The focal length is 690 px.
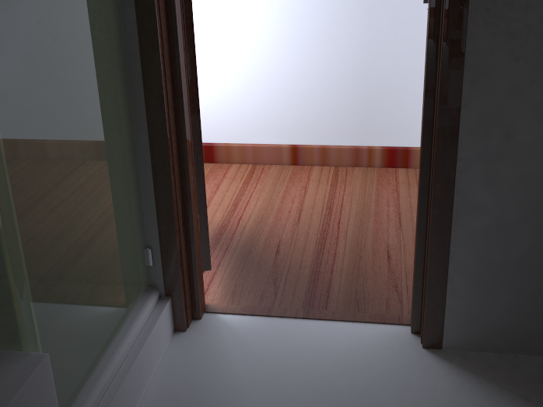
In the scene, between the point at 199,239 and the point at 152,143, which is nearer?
the point at 152,143

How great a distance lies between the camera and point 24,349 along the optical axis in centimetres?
140

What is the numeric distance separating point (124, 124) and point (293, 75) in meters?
1.69

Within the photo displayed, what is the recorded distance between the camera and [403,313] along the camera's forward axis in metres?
2.30

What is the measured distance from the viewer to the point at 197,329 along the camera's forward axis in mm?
2251

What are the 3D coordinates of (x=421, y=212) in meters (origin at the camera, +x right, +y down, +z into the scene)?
(0.44, 0.02, 2.03)

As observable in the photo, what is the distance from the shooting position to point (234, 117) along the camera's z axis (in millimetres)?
3600

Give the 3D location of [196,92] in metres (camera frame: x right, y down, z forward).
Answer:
(-0.23, -0.34, 2.09)

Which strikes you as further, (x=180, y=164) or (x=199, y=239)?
(x=199, y=239)

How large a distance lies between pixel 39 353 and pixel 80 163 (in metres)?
0.47

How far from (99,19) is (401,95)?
6.62 ft

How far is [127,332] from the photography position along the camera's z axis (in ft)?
6.40

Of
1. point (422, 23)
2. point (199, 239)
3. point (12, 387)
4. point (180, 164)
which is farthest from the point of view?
point (422, 23)

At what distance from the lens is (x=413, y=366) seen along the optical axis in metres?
2.04

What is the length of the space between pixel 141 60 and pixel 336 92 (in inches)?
67.4

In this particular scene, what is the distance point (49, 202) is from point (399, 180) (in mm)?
2209

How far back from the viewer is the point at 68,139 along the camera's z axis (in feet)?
5.14

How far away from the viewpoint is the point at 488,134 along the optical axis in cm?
183

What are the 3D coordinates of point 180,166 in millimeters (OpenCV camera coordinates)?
(-276, -114, 2092)

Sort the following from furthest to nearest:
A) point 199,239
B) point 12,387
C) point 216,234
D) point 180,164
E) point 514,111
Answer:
point 216,234 > point 199,239 > point 180,164 > point 514,111 > point 12,387

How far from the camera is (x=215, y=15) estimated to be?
340 cm

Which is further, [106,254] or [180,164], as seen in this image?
[180,164]

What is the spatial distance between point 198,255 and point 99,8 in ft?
2.84
